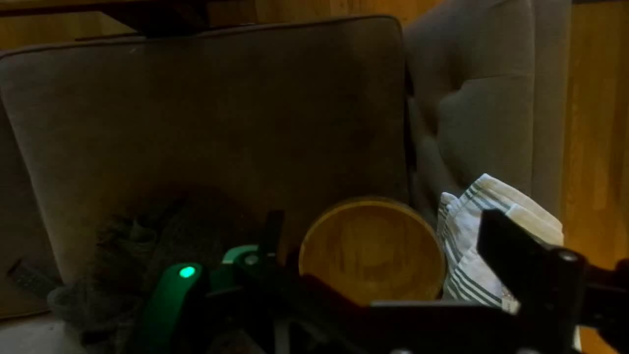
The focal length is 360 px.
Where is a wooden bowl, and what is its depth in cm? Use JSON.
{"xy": [372, 252], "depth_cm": 80.4}
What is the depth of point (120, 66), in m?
0.670
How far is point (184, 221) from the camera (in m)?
0.641
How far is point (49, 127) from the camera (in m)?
0.680
